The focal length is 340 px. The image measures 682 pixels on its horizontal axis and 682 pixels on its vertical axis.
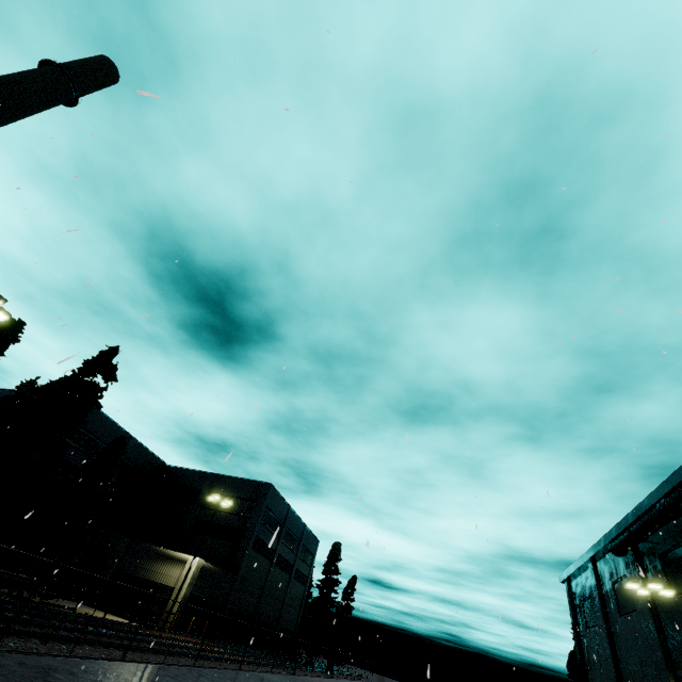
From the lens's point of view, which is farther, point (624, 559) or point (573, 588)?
point (573, 588)

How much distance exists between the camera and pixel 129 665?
39.3ft

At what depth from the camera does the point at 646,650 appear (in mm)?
26734

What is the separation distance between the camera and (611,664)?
3111 cm

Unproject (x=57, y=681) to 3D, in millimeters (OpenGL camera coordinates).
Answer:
(-6721, -8058, -8070)

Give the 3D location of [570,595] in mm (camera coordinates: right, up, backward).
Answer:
(28221, -31233, -41906)

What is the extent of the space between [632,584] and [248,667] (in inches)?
996

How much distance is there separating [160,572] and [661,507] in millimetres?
39267

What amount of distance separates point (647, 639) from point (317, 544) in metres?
44.0

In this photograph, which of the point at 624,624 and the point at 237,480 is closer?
the point at 624,624

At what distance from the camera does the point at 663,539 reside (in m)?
25.1

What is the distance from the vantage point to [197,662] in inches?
680

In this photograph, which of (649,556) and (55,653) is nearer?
(55,653)

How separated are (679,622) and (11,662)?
36.2m

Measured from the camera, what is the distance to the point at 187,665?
626 inches

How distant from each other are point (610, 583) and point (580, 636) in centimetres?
1261

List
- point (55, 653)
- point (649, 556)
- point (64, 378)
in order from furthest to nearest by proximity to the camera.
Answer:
point (649, 556), point (64, 378), point (55, 653)

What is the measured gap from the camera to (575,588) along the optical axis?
4116 cm

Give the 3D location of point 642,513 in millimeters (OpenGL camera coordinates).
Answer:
(23022, -13161, -26078)

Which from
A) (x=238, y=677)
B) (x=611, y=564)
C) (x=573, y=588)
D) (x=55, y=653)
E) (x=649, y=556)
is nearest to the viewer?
(x=55, y=653)

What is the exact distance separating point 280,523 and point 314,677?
17201 mm

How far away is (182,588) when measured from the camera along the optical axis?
2886cm

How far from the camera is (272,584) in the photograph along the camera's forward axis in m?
43.9
